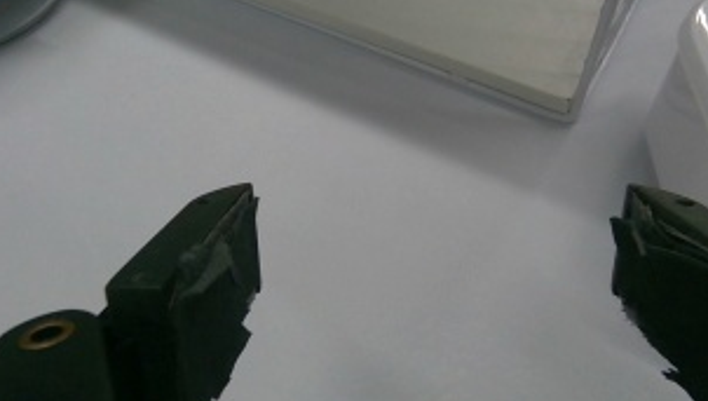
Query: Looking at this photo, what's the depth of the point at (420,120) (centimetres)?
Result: 24.7 centimetres
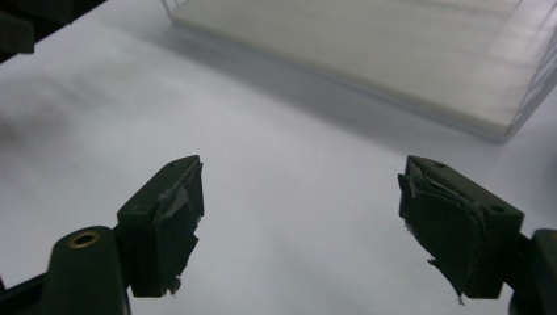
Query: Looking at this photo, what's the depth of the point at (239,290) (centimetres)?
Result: 18.2 centimetres
